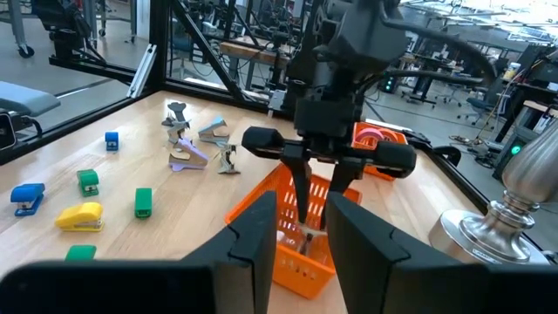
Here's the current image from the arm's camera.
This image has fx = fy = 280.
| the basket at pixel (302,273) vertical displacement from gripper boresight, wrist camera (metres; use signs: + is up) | -0.127 |
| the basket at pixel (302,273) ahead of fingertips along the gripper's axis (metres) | 0.100 |
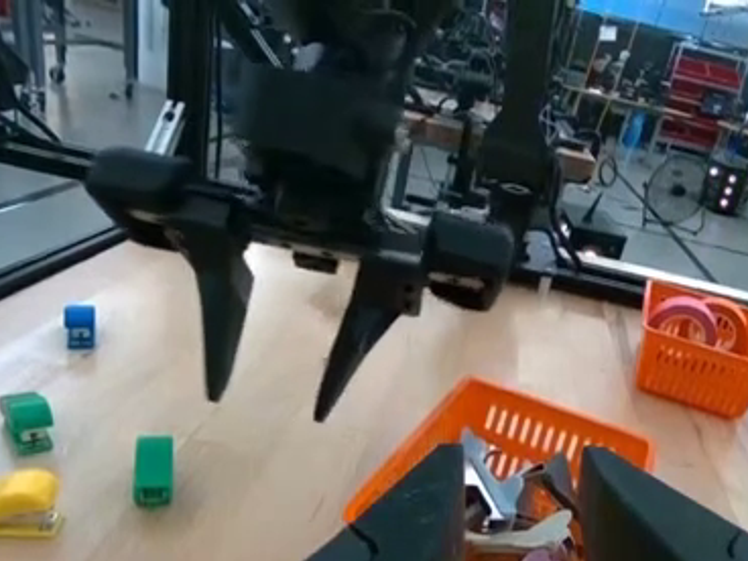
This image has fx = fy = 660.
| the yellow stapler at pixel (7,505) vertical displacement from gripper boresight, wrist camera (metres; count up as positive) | -0.094 |
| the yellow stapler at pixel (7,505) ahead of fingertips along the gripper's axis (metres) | 0.136 |
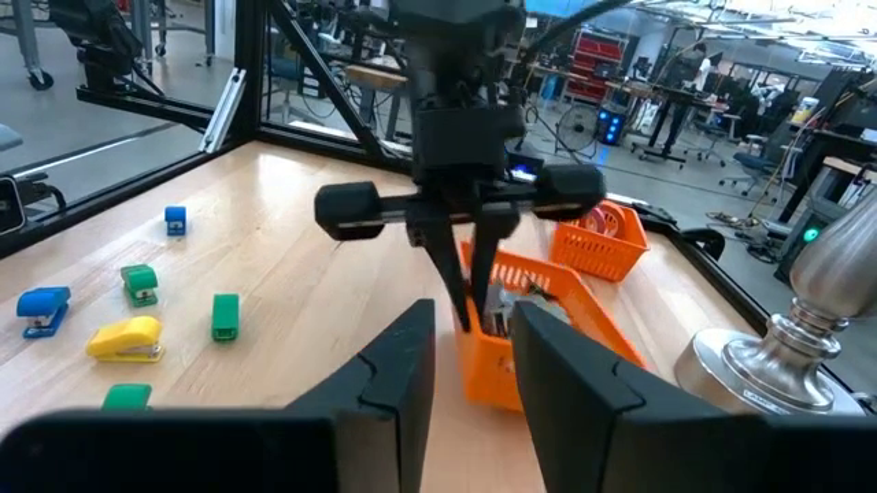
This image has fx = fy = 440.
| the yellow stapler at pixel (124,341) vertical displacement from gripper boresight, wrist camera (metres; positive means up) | -0.094 |
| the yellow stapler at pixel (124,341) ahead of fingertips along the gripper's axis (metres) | 0.136 |
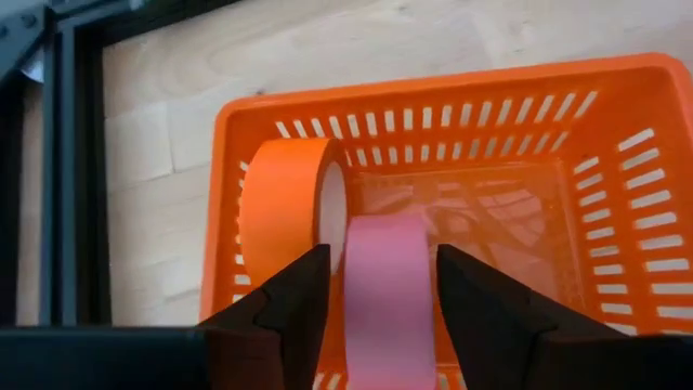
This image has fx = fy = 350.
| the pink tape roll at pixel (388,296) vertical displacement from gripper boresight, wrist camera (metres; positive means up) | -0.003 |
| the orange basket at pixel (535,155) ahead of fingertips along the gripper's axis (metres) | 0.057 |
